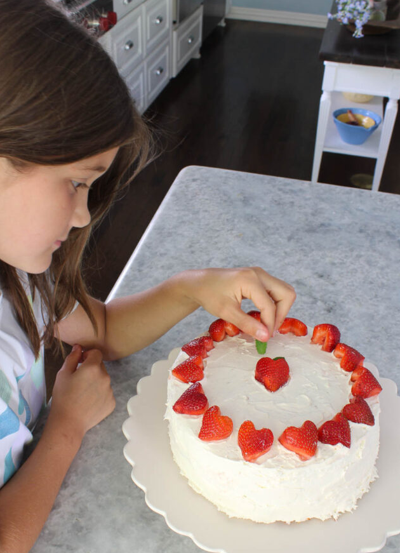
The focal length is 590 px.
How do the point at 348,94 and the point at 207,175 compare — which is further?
the point at 348,94

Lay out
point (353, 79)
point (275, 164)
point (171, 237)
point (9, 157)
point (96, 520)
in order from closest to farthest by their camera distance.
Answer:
point (9, 157), point (96, 520), point (171, 237), point (353, 79), point (275, 164)

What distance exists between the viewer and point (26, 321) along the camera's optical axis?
3.03 feet

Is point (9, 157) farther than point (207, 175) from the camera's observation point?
No

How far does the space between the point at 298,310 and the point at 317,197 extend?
1.41 feet

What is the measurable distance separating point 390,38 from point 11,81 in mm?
2489

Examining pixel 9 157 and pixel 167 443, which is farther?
pixel 167 443

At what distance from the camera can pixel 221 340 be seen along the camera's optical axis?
95cm

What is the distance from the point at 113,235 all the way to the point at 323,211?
5.18 ft

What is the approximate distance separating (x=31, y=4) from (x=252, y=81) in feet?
13.3

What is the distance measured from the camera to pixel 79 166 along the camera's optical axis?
70 centimetres

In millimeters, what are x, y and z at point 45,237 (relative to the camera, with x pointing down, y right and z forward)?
(-49, -192, 731)

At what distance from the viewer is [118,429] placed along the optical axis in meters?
0.89

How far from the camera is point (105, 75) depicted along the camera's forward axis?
2.29 ft

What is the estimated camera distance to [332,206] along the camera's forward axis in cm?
140

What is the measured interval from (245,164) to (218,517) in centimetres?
287

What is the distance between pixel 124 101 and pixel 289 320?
17.4 inches

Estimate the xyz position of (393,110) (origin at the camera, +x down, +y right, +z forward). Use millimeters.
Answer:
(-715, 833, 2542)

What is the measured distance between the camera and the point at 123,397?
3.11 ft

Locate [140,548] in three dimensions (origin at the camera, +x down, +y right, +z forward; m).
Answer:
(0.34, -0.07, 0.73)

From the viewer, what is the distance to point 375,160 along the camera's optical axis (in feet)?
11.6

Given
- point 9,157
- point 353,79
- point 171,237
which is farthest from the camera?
point 353,79

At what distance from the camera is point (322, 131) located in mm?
2713
